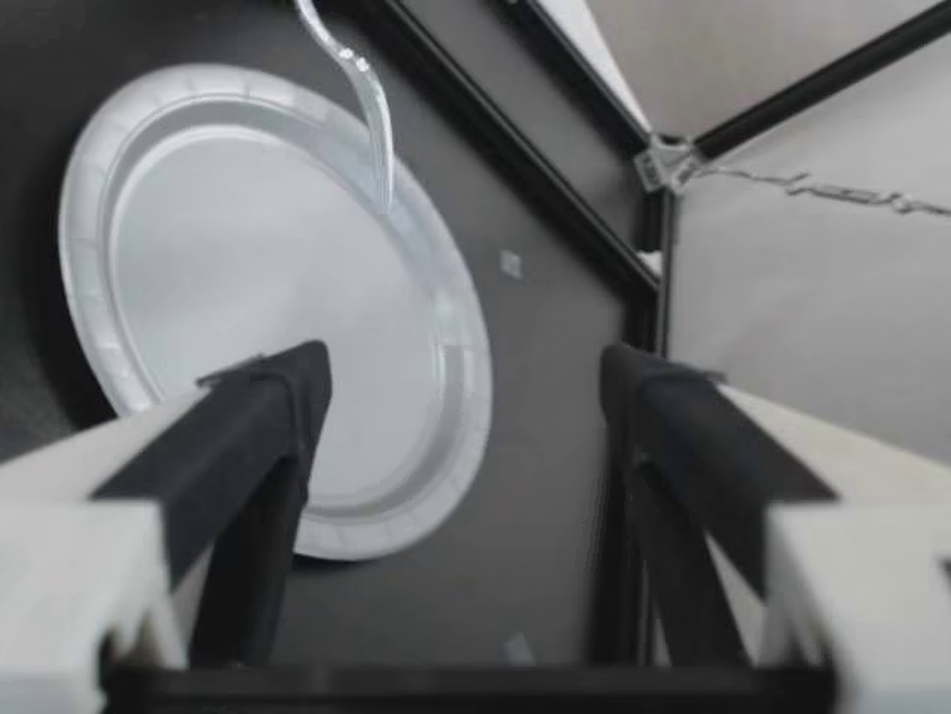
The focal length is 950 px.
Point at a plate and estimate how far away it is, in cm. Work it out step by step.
Location: (226, 238)
Endpoints: (79, 143), (481, 454)
Apparent span = √((481 − 79)² + (454 − 143)²) = 508 px
Actual span ≈ 25.9 cm
Distance = focal length × actual span / apparent span = 950 × 25.9 / 508 = 48.4 cm
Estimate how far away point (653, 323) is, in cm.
76.0
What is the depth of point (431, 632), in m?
0.472
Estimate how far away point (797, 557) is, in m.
0.063
